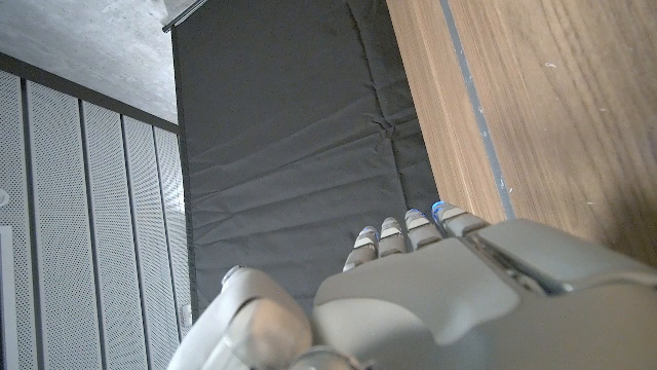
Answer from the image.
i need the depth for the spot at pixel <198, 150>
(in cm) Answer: Roughly 87.6 cm
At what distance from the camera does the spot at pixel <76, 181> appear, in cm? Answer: Roughly 112.5 cm
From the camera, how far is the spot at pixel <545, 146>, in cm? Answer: Roughly 16.2 cm
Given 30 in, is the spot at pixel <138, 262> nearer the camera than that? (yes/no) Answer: No
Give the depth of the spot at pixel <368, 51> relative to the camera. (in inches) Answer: Roughly 25.6 in
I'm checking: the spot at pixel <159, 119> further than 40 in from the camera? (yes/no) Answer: Yes
